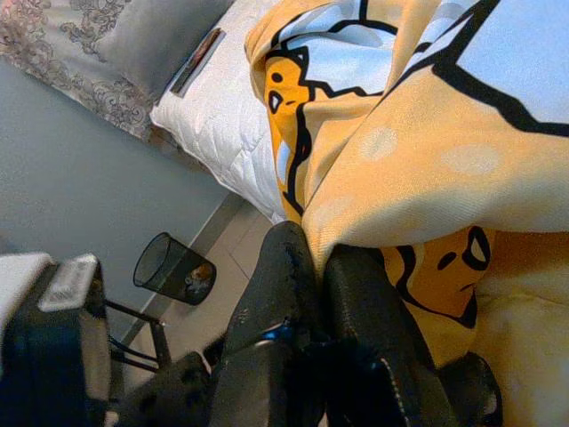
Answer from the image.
The yellow cloth at (401, 179) vs the point at (268, 84): is the first one nearer the camera? True or false? Answer: True.
The point at (101, 77) vs the point at (248, 157): is the first one nearer the camera? True or false? Answer: False.
The point at (50, 71) vs the point at (43, 407): is the first one nearer the camera? True or false? Answer: False.
Compute the norm of the vector from the point at (248, 157) to the yellow cloth at (401, 179). [cm] Reply in plain English. Answer: ~48.1 centimeters
What's the distance to the point at (49, 310) from the camera position? [cm] Reply in plain English. Answer: 9.4 centimeters, roughly.
Estimate the distance from the camera to the point at (35, 324). [cm] Reply in plain English. Answer: It's roughly 9.0 centimeters from the lens.
